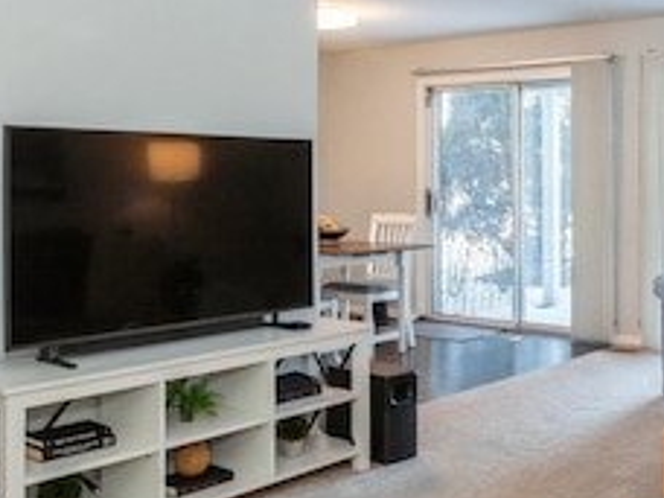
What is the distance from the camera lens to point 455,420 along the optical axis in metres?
4.56

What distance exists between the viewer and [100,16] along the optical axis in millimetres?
3585

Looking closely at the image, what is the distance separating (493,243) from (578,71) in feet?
5.14

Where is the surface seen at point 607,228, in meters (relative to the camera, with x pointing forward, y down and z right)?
(6.44, -0.15, 1.99)

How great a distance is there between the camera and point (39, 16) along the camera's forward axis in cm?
343

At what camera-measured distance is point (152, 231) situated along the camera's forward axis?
347cm

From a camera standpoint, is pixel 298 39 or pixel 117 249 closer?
pixel 117 249

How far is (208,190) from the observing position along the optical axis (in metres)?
3.63

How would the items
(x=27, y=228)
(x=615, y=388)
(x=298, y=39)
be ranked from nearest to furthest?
1. (x=27, y=228)
2. (x=298, y=39)
3. (x=615, y=388)

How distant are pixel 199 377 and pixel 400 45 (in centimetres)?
480

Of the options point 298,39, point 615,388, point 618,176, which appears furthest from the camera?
point 618,176

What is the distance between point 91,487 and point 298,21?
207 cm

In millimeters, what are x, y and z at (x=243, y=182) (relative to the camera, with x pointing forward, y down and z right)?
(3738, -265, -318)

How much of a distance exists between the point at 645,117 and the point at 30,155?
14.5 ft

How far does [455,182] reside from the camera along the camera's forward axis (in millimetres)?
7550

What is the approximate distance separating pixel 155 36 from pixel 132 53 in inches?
5.0

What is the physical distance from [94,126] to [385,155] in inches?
180

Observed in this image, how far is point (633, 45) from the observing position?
6297mm

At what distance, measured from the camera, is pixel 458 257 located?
7587 mm

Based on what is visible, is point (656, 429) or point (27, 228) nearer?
point (27, 228)

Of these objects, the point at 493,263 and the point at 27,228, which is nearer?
the point at 27,228

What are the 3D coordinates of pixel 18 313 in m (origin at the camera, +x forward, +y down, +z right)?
(3.19, 0.20, -0.95)

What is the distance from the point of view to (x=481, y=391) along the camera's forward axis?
16.9 ft
